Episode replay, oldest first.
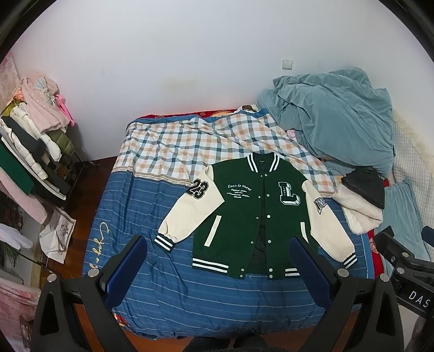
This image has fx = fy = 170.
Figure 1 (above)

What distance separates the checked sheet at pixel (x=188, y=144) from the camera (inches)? Around 41 inches
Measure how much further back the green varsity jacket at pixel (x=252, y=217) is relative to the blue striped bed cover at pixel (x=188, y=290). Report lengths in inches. Around 7 inches
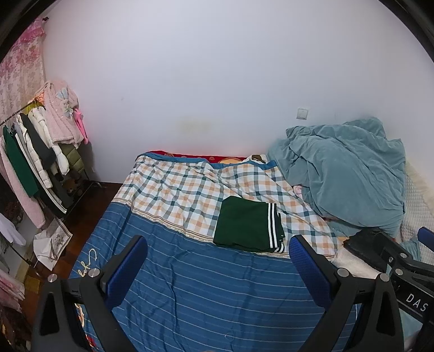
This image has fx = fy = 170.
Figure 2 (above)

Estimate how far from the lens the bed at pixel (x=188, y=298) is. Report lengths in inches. Around 21 inches
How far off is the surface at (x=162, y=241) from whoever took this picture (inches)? Around 30 inches
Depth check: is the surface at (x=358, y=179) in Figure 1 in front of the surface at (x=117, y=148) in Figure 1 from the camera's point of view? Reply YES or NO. YES
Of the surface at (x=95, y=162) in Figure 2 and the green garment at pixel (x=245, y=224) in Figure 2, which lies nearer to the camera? The green garment at pixel (x=245, y=224) in Figure 2
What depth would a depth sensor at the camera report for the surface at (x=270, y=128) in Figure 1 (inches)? Around 39 inches
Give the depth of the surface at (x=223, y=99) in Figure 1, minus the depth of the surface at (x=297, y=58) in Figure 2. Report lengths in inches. 16 inches
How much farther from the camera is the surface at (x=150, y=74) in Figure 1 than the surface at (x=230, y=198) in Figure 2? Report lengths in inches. 6 inches
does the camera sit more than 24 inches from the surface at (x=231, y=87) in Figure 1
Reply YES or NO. YES
